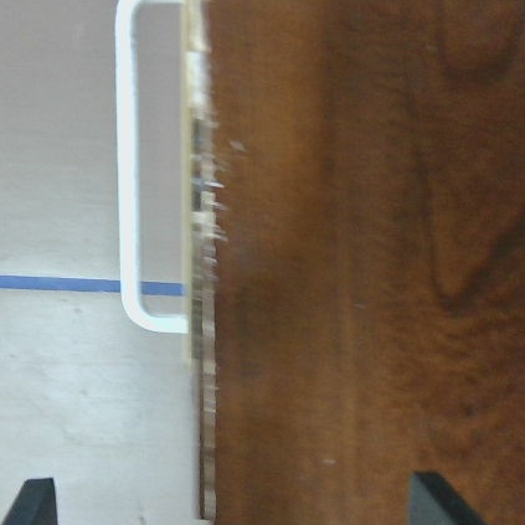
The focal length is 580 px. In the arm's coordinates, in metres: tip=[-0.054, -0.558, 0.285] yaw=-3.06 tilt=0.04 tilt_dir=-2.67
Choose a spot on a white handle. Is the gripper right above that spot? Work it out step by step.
White handle: pixel (128, 267)
Going straight down, the gripper lands at: (208, 401)
Gap right in the picture ≈ -0.047 m
Gap up in the picture ≈ 0.041 m
Picture right, in the arm's axes = (cos(yaw), sin(yaw)) = (cos(-3.06), sin(-3.06)) = (-0.997, -0.082)
Picture up, in the arm's axes = (-sin(yaw), cos(yaw)) = (0.082, -0.997)
Move = gap right × picture right + gap up × picture up = -0.047 × (-0.997, -0.082) + 0.041 × (0.082, -0.997) = (0.050, -0.037) m
Target = tip + move = (-0.054, -0.558) + (0.050, -0.037) = (-0.004, -0.595) m
Length of the move = √(0.050² + (-0.037)²) = 0.062 m
Lined up (within 0.02 m)? 0.062 ≥ 0.02, so no
